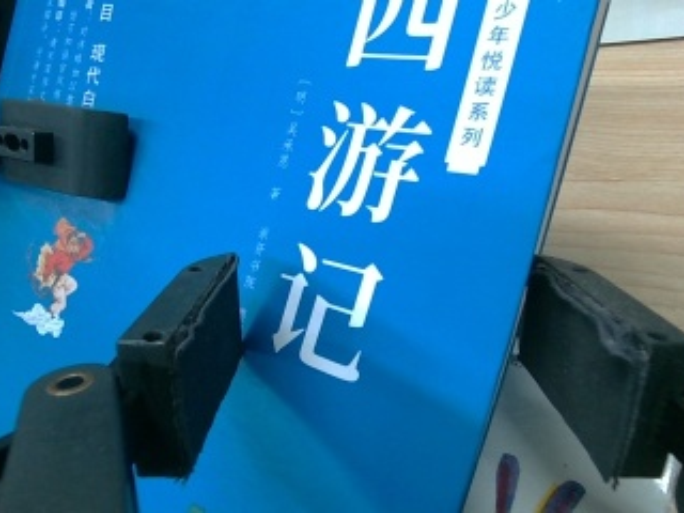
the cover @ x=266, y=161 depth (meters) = 0.091
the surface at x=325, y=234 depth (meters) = 0.084
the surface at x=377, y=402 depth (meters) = 0.083
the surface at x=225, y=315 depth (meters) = 0.083
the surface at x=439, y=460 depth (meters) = 0.078
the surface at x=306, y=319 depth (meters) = 0.091
